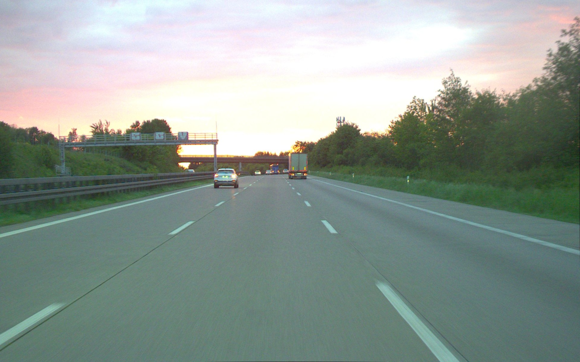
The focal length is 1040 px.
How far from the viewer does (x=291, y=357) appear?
8.37 meters

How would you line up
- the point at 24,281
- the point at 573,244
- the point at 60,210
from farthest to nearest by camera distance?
the point at 60,210, the point at 573,244, the point at 24,281

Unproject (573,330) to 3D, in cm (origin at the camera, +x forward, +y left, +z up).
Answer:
(986, -272, -145)

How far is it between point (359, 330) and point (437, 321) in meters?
1.14

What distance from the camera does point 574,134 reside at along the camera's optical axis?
57819 millimetres

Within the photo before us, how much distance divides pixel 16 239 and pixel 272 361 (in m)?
14.5

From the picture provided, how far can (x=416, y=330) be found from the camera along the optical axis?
971cm

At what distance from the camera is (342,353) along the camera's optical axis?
28.1 ft

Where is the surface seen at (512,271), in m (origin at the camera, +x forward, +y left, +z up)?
(15.43, -3.34, -1.39)

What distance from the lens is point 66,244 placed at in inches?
797

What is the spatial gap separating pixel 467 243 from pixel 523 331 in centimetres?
1128

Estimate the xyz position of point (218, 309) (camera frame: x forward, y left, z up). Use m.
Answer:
(11.16, 0.75, -1.41)

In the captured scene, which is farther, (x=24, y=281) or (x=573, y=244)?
(x=573, y=244)

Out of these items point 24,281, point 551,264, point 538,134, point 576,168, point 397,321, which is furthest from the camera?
point 538,134

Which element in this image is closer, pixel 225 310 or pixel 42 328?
pixel 42 328

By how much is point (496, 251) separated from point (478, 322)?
347 inches

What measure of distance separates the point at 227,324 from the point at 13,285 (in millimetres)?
4348

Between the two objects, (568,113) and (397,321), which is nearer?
(397,321)

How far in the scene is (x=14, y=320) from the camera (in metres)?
10.3

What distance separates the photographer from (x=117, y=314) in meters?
10.8

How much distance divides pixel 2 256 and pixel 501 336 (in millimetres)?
10537

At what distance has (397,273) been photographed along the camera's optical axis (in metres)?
15.2

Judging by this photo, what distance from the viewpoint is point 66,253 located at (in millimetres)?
18043
